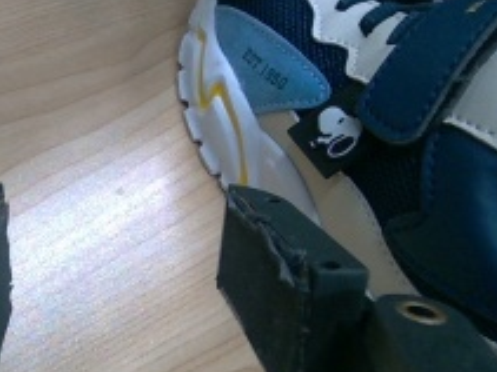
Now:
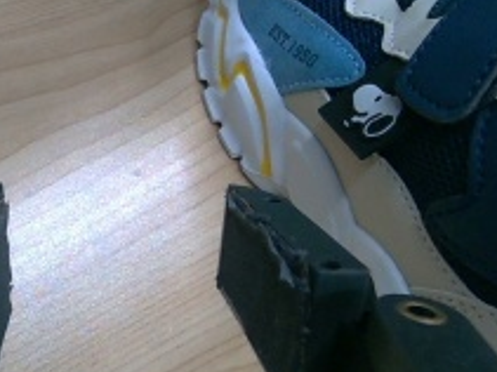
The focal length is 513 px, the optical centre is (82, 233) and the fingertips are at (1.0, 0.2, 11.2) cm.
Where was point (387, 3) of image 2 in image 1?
[351, 29]
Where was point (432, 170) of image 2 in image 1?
[389, 189]
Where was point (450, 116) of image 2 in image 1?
[402, 139]
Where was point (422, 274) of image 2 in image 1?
[385, 286]
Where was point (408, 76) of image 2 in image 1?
[366, 100]
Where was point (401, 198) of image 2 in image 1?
[364, 215]
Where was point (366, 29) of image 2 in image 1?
[331, 54]
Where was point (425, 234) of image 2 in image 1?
[385, 248]
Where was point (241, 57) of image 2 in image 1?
[218, 79]
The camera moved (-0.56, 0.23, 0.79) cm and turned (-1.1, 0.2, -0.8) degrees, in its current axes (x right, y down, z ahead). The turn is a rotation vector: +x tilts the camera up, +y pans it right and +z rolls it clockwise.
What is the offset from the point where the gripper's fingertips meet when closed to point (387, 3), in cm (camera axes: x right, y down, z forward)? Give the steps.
Match in image 1: (351, 29)
Lens distortion: small
Without the rotation = (351, 29) rotated by (1.1, -0.2, 0.8) degrees = (354, 22)
Shift in x = 354 - 387 = -33 px
Pixels from centre = 354 - 82 = 272 px
Depth = (focal length * move right - pixels from centre * move ahead) / shift = (513 * (-0.56) - 272 * 0.79) / (-33) = (-287.28 - 214.88) / (-33) = -502.16 / (-33) = 15.2 cm
Right of the camera ≈ 9.2 cm
Down from the camera ≈ -6.9 cm
Offset = (right, down, depth) - fingertips = (9.2, -6.9, 15.2) - (1.0, 0.2, 11.2) = (8.2, -7.1, 4.0) cm
Between the fingers? no
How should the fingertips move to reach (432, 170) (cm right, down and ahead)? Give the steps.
Match in image 1: (389, 189)
Lens distortion: small
Without the rotation = (389, 189) rotated by (1.1, -0.2, 0.8) degrees = (388, 183)
Shift in x = 388 - 432 = -44 px
Pixels from centre = 388 - 82 = 306 px
Depth = (focal length * move right - pixels from centre * move ahead) / shift = (513 * (-0.56) - 306 * 0.79) / (-44) = (-287.28 - 241.74) / (-44) = -529.02 / (-44) = 12.0 cm
Right of the camera = (x - centre x) * depth / focal length = (432 - 82) * 12.0 / 513 = 8.2 cm
Down from the camera = (y - centre y) * depth / focal length = (170 - 233) * 12.0 / 513 = -1.5 cm
Offset = (right, down, depth) - fingertips = (8.2, -1.5, 12.0) - (1.0, 0.2, 11.2) = (7.2, -1.7, 0.8) cm
Between the fingers? no
